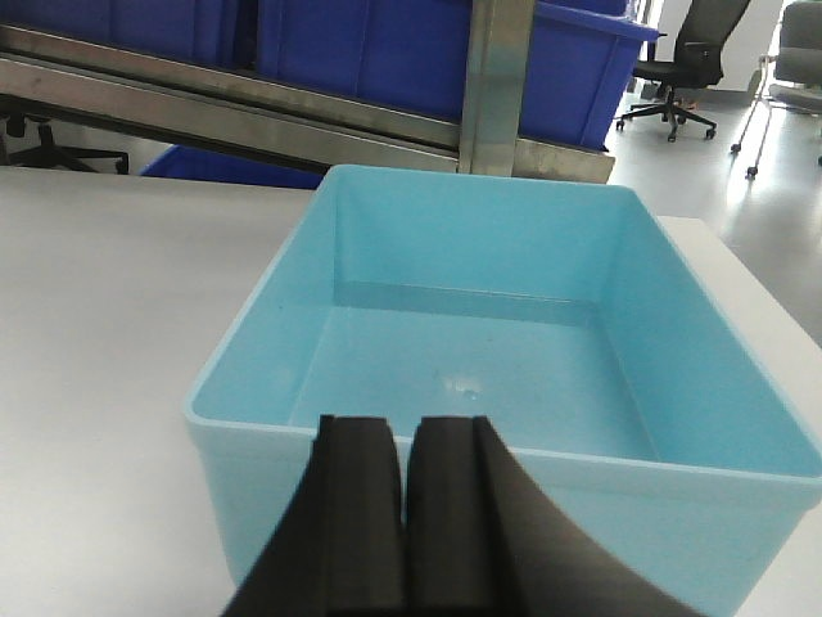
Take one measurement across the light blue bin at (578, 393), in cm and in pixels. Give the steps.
Actual span ≈ 23.1 cm
Endpoints: (206, 367), (790, 409)
Span in pixels = sqrt((790 - 206)^2 + (409 - 367)^2) = 586 px
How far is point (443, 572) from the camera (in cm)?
7.7
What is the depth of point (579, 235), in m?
0.516
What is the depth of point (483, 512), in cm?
8.9
